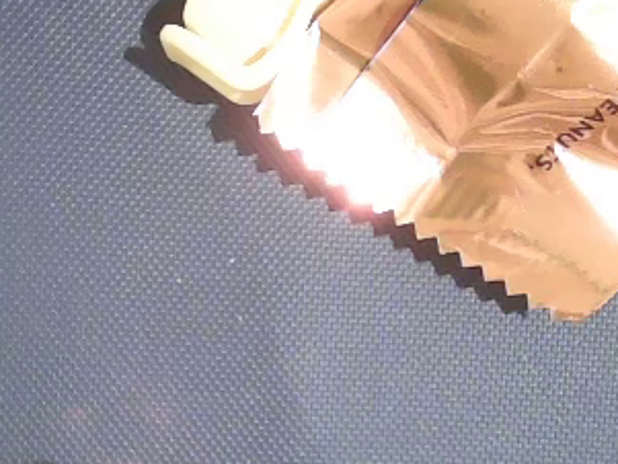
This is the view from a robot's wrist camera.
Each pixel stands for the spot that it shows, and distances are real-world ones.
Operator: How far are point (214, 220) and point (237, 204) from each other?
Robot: 0.003 meters.
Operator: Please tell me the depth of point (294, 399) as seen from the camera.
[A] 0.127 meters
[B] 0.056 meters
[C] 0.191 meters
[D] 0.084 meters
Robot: A
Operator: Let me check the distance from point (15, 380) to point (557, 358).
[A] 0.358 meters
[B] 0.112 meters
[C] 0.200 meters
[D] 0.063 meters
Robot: D
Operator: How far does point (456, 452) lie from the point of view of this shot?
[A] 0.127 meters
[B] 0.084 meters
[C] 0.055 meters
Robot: A
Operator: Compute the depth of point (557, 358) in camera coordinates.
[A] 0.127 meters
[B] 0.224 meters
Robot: A
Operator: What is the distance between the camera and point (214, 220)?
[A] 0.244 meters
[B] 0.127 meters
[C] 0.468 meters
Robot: B
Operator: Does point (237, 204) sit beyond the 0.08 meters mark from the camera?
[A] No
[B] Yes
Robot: B
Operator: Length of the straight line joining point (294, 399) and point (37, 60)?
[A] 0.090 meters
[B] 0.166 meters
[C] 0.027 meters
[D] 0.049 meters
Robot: D
